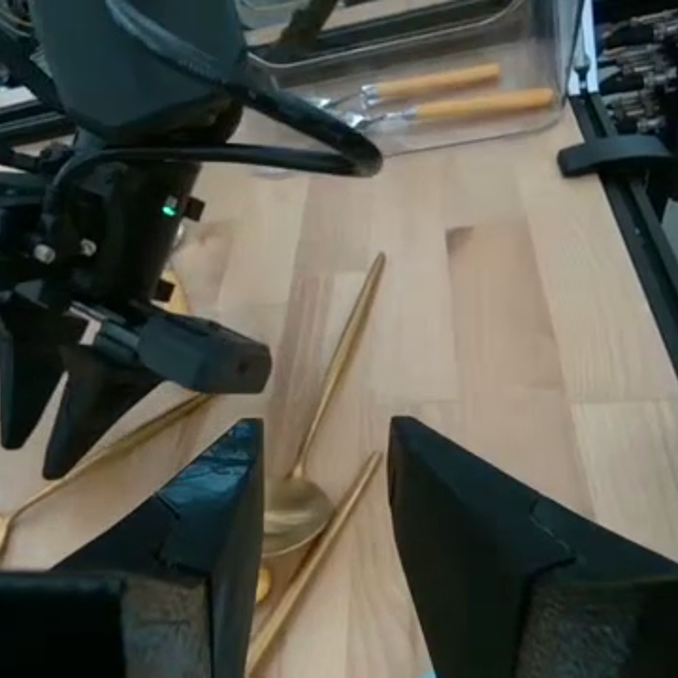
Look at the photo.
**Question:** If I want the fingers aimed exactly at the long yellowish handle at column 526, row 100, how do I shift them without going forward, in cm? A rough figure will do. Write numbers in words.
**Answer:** Right by eighteen centimetres, up by seven centimetres

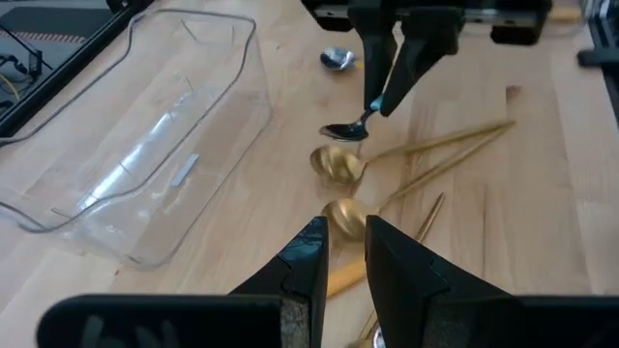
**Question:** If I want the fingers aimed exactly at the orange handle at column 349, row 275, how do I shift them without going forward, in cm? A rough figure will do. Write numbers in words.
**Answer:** Right by two centimetres, down by ten centimetres

